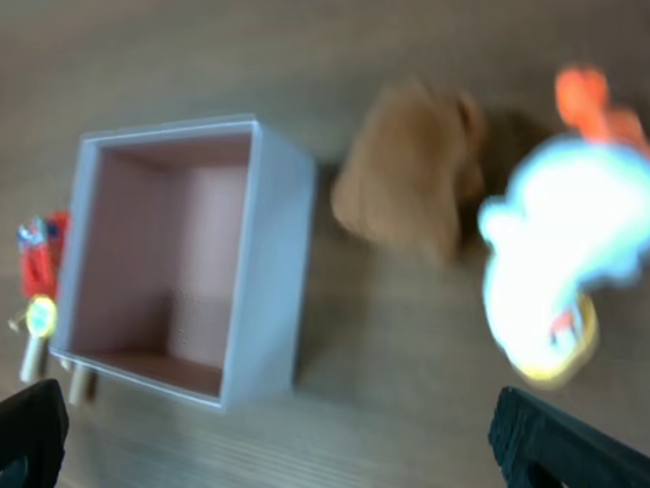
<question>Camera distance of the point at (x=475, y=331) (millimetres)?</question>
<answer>306 mm</answer>
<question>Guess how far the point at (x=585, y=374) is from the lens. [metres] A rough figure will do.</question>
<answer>0.28 m</answer>
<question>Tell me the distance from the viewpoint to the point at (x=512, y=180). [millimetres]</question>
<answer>309 mm</answer>
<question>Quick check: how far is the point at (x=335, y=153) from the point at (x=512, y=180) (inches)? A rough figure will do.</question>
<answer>5 in</answer>
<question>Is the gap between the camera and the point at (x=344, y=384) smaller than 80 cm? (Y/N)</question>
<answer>Y</answer>
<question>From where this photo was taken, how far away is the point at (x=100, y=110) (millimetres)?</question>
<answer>505 mm</answer>
